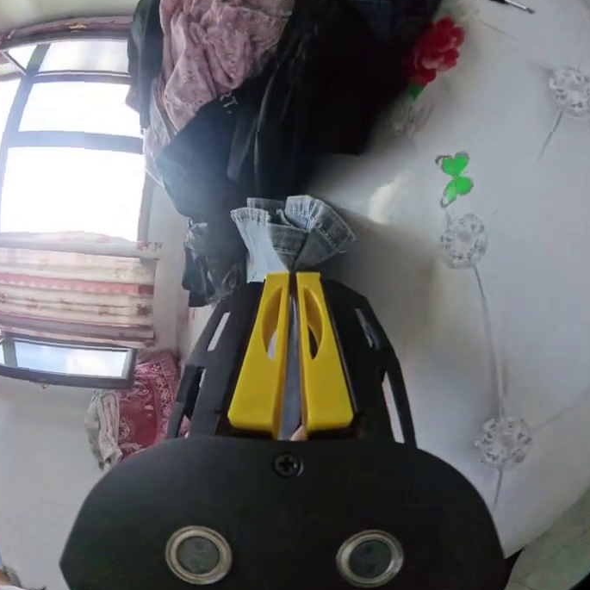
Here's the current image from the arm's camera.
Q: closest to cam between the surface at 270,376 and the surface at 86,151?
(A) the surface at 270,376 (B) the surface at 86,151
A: A
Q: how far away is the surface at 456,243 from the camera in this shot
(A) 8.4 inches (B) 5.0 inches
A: B
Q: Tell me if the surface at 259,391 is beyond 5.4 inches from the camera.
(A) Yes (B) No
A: B
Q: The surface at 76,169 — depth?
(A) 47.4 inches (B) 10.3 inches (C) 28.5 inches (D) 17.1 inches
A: A
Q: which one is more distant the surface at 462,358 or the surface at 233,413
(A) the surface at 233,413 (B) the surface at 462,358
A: B
